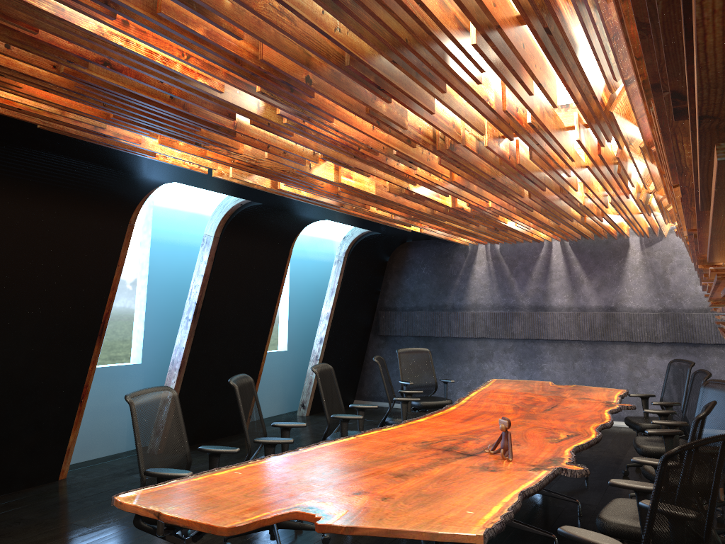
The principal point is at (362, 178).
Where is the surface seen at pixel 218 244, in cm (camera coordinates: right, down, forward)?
(-184, 84, 793)

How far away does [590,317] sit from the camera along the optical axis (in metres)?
10.2

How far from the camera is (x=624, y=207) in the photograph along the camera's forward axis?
7.43 m

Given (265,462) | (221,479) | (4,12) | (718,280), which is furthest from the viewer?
(265,462)

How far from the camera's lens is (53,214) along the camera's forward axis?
5.88 meters

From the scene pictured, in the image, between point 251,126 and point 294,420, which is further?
point 294,420

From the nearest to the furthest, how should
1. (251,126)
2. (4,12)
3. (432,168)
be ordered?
(4,12) < (251,126) < (432,168)

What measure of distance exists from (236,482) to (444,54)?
8.35 feet

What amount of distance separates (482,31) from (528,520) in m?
4.48

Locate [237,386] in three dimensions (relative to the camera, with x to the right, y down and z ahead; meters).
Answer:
(-0.99, 1.64, 4.89)

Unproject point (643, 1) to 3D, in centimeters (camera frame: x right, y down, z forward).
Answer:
(57, -36, 126)

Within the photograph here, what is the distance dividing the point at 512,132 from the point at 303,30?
203 cm

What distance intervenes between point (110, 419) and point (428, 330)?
5749mm

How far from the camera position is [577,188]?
619 cm

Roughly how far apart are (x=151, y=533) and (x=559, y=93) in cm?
441

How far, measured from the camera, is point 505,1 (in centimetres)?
275

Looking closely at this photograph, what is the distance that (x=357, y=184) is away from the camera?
19.9 feet

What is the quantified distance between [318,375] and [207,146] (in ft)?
8.60

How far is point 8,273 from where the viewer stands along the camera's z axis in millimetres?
5607

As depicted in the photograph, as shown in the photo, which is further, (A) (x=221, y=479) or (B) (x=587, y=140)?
(B) (x=587, y=140)

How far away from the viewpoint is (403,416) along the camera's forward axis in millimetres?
6759

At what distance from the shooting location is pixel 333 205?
7.03 metres

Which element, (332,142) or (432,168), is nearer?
(332,142)
